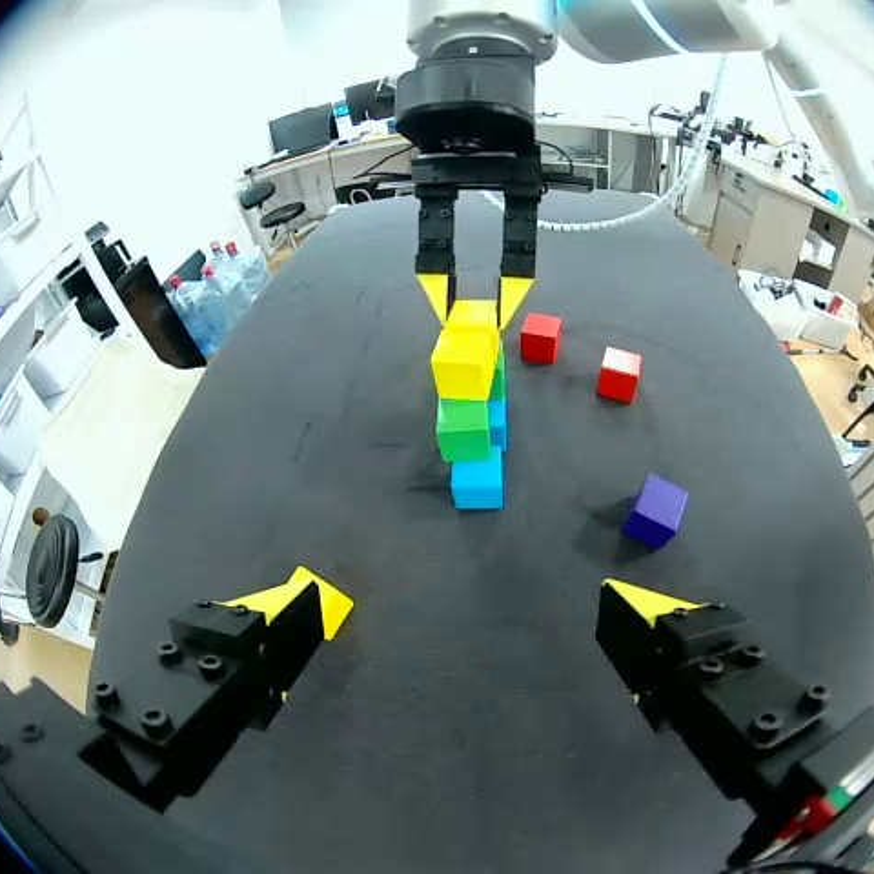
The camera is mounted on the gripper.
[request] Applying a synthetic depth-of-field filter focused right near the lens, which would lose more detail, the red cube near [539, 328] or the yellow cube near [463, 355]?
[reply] The red cube
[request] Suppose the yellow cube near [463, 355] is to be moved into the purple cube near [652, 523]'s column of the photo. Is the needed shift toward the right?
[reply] Yes
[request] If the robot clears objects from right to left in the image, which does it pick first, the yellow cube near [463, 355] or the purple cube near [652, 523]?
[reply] The purple cube
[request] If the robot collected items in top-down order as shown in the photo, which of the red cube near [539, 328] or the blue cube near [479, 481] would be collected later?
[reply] The blue cube
